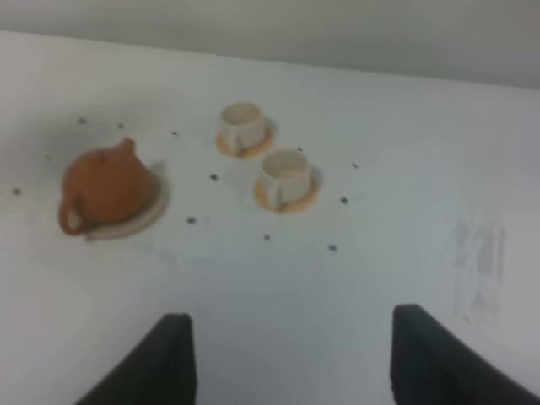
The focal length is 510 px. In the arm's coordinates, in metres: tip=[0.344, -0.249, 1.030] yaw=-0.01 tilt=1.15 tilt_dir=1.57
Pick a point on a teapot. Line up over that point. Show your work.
Teapot: at (105, 188)
Going straight down, the gripper lands: below the picture
Error right in the picture ≈ -0.173 m
Error up in the picture ≈ 0.311 m
Picture right, in the arm's axes = (cos(yaw), sin(yaw)) = (cos(-0.01), sin(-0.01)) = (1.000, -0.010)
Picture up, in the arm's axes = (-sin(yaw), cos(yaw)) = (0.010, 1.000)
Move = error right × picture right + error up × picture up = -0.173 × (1.000, -0.010) + 0.311 × (0.010, 1.000) = (-0.170, 0.313) m
Target = tip + move = (0.344, -0.249) + (-0.170, 0.313) = (0.174, 0.064) m
Length of the move = √((-0.170)² + 0.313²) = 0.356 m
Lined up already (within 0.02 m)? 0.356 ≥ 0.02, so no
